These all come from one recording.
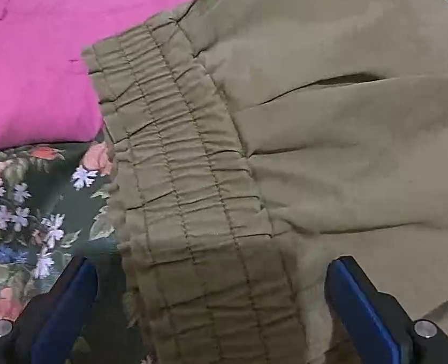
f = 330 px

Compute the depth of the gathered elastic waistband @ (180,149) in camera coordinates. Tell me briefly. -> Around 117 mm.
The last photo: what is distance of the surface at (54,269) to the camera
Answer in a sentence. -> It's roughly 118 mm from the lens.
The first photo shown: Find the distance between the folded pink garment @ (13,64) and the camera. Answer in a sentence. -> It's 201 mm away.
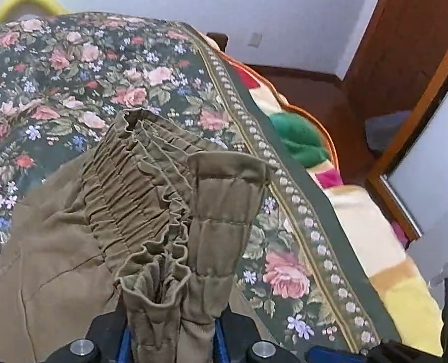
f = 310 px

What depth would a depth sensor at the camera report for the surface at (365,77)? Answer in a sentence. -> The surface at (365,77) sits about 2022 mm away.
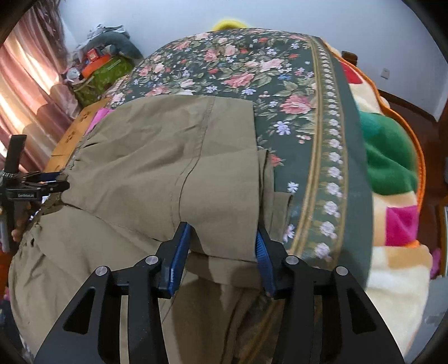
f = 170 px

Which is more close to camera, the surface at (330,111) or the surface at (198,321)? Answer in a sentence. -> The surface at (198,321) sits closer.
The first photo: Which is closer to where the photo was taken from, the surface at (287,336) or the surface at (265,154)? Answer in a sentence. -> The nearer one is the surface at (287,336).
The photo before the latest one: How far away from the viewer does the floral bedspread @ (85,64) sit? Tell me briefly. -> About 547 mm from the camera.
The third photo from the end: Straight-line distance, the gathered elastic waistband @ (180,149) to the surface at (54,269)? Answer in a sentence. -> They're about 71 mm apart.
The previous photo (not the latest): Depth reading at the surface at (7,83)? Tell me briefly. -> Somewhere near 475 mm.
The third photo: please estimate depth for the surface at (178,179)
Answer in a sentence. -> The depth is 142 mm.
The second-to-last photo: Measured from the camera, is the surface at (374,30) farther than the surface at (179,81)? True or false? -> true
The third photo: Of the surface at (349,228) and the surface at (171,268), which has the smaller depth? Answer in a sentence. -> The surface at (171,268) is closest.
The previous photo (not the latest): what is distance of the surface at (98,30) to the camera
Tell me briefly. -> Estimated at 581 mm.
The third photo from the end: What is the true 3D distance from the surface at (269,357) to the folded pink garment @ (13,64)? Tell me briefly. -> Around 249 mm.
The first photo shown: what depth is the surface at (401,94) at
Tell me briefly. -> 131 mm.
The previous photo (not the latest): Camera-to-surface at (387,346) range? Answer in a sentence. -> It's 203 mm away.
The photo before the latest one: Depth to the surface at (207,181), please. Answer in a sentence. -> That's 90 mm.
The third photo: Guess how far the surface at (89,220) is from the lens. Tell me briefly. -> Somewhere near 172 mm.
